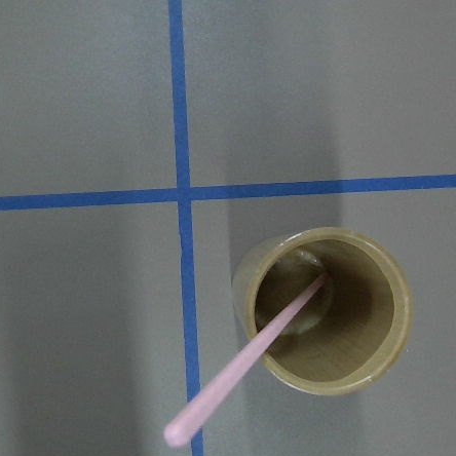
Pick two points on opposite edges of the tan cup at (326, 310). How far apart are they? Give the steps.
True size ≈ 7.9 cm
Edge pixels: (293, 235), (361, 387)
Apparent size = √((361 − 293)² + (387 − 235)²) = 167 px
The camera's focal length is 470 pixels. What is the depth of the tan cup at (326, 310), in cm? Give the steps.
Depth = focal length × true size ÷ apparent size = 470 × 7.9 ÷ 167 = 22.2 cm
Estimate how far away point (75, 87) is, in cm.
34.9
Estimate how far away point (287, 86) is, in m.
0.354
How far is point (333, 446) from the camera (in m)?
0.351
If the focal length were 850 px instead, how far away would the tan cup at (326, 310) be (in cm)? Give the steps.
Depth = focal length × true size ÷ apparent size = 850 × 7.9 ÷ 167 = 40.2 cm
